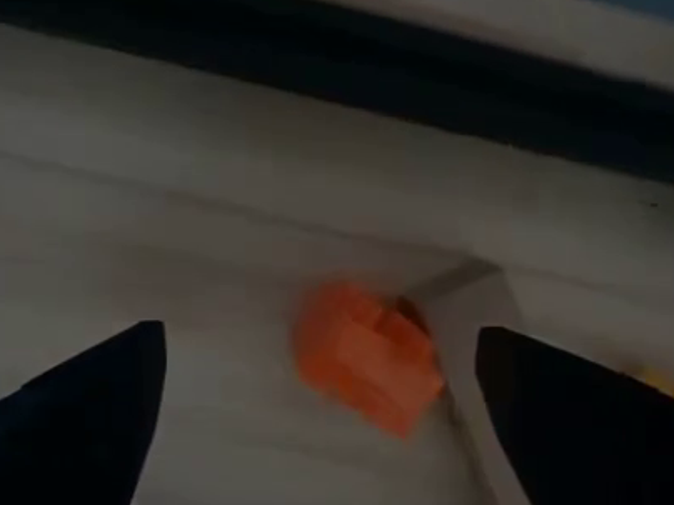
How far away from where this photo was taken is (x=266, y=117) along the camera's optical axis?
0.145 meters

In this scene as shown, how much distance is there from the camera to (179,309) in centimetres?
15.2

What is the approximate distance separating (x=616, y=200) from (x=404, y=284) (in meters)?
0.065

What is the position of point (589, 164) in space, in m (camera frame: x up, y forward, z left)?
(0.024, 0.157, -0.069)

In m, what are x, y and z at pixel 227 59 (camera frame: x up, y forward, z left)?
(0.048, 0.133, 0.028)

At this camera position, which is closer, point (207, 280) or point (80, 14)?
point (80, 14)

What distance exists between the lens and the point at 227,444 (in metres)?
0.161

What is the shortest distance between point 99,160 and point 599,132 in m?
0.133

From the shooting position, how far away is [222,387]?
158 millimetres

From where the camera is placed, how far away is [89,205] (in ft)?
0.469

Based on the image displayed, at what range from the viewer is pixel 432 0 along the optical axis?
139 millimetres

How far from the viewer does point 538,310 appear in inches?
6.55

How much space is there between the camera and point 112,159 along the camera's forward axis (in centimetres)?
14.2

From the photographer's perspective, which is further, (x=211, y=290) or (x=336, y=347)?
(x=211, y=290)

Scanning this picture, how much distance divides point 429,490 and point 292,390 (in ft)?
0.179

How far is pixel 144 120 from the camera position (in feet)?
0.463

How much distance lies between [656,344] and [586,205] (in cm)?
4.9

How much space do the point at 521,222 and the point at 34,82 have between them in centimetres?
14.0

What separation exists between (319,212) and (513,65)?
2.41 inches

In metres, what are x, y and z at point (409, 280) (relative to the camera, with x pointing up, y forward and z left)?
(-0.008, 0.159, -0.020)
